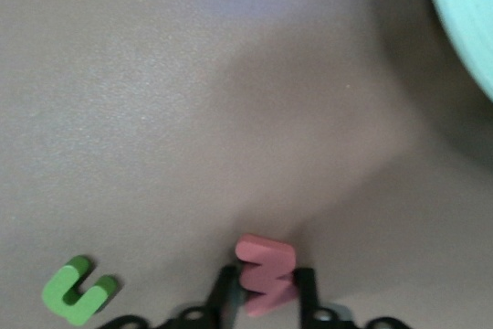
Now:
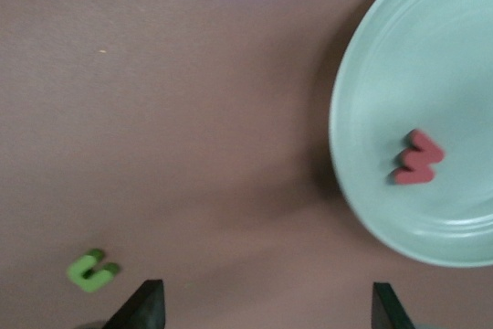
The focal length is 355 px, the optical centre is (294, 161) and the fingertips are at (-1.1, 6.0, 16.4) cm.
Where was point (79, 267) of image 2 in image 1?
[60, 287]
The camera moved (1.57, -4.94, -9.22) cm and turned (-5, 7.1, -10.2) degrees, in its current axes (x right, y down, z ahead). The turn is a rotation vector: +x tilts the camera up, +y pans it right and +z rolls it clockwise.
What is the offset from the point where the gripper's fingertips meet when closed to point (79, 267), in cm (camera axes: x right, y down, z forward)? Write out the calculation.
Same point in image 1: (60, 287)
Lens distortion: small
Corrected for the turn = (60, 287) rotated by (5, -7.1, 10.2) degrees = (-20, 214)
Parallax in x = -20 - 79 = -99 px
Pixels from centre = -20 - 294 = -314 px
Depth = (focal length * move right - pixels from centre * move ahead) / parallax = (355 * 1.57 - (-314) * (-9.22)) / (-99) = (557.35 - 2895.08) / (-99) = -2337.73 / (-99) = 23.6 cm
Right of the camera ~ -14.5 cm
Down from the camera ~ 7.1 cm
From the fingertips = (right, down, depth) - fingertips = (-14.5, 7.1, 23.6) - (-1.1, 6.0, 16.4) = (-13.4, 1.1, 7.2) cm
Is that point where the fingertips would close? no
